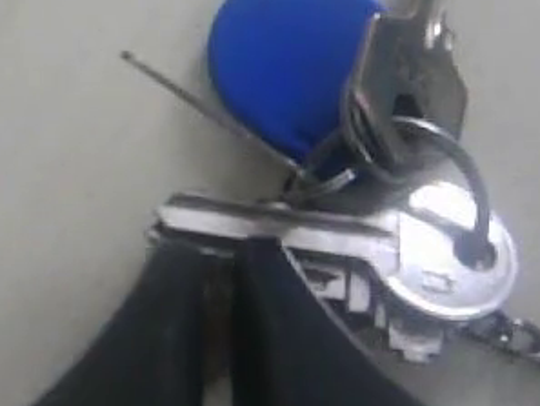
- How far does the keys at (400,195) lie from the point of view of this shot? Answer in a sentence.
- Seen from the camera, the keys at (400,195) lie at a depth of 13.1 centimeters.
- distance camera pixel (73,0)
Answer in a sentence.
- Seen from the camera, pixel (73,0) lies at a depth of 16.1 centimeters.
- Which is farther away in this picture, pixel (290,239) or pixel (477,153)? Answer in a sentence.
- Given pixel (290,239) and pixel (477,153), the farther one from the lens is pixel (477,153).
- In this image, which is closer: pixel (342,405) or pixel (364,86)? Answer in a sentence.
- Of pixel (342,405) and pixel (364,86), the camera is closer to pixel (342,405).
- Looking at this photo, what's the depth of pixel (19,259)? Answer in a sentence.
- The distance from the camera to pixel (19,259) comes out to 14.9 centimeters.
